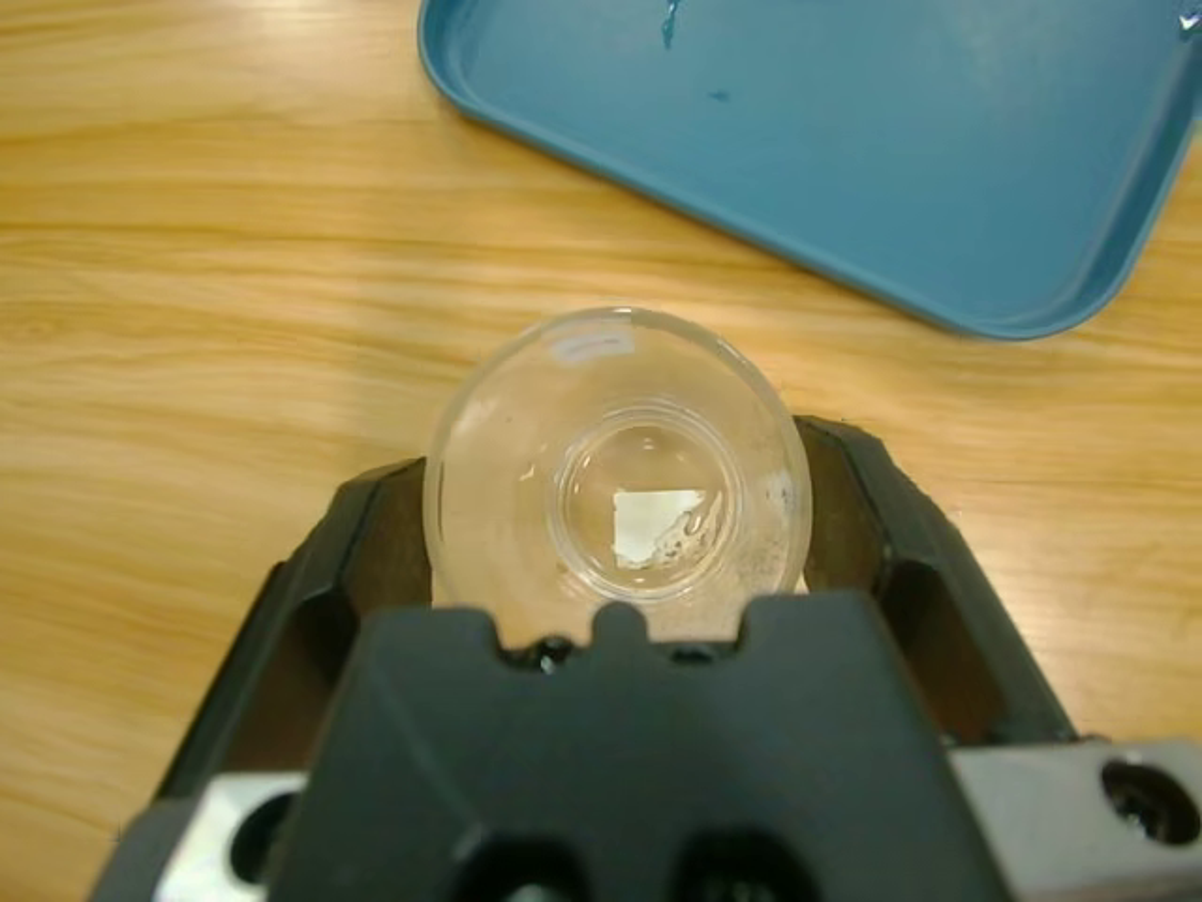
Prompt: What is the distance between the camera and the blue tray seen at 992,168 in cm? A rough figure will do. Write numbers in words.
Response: seventeen centimetres

